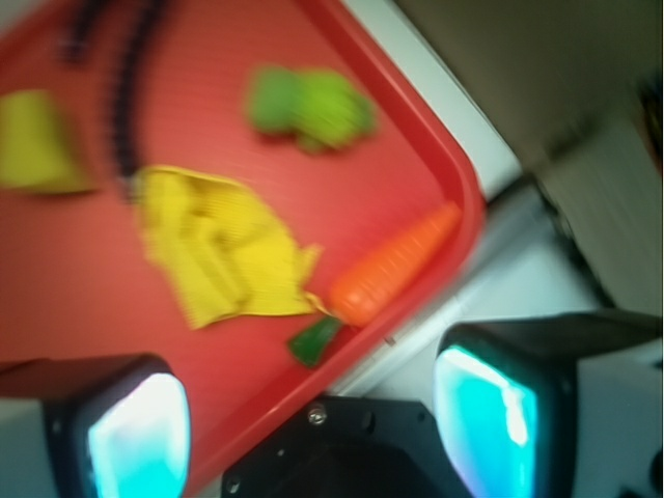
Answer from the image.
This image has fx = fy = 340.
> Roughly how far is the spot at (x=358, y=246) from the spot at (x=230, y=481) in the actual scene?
0.150 m
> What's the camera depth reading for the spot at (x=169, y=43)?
0.204 m
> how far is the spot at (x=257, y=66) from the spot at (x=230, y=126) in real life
0.042 m
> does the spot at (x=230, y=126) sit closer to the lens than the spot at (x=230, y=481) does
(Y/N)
N
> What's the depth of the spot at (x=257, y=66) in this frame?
0.209 m
